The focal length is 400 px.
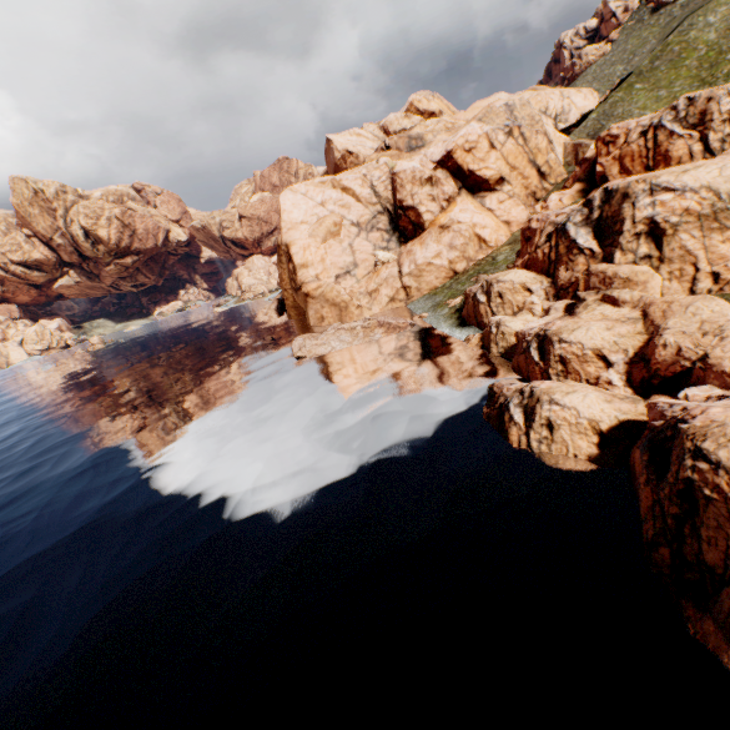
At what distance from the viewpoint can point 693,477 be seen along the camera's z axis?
10.1 m

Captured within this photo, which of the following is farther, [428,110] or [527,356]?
[428,110]

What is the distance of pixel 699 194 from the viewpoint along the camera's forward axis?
22.0m

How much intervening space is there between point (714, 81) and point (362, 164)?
53.6 metres

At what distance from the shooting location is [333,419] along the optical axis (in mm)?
25893

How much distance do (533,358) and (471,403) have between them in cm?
433

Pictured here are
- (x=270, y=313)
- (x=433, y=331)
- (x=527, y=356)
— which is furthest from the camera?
(x=270, y=313)

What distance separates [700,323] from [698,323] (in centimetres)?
13

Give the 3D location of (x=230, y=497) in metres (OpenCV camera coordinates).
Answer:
(-6.81, 6.70, 20.67)

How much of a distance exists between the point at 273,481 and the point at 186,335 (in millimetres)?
67674

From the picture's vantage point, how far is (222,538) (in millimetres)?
17775

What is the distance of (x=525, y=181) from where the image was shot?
58169 mm

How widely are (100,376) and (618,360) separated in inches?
2679

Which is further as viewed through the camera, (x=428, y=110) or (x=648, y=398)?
(x=428, y=110)

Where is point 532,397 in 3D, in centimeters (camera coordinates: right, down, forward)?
(782, 150, 1844)

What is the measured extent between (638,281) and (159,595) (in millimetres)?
28396

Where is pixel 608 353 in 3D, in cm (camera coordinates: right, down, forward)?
(1200, -57, 1932)

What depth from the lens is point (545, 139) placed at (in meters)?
59.5

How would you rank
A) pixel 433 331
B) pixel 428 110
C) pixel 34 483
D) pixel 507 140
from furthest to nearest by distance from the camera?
1. pixel 428 110
2. pixel 507 140
3. pixel 433 331
4. pixel 34 483

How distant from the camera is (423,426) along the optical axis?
2208 centimetres

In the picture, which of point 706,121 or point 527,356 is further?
point 706,121

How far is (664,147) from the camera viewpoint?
41.4 meters

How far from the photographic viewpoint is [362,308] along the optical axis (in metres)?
52.6
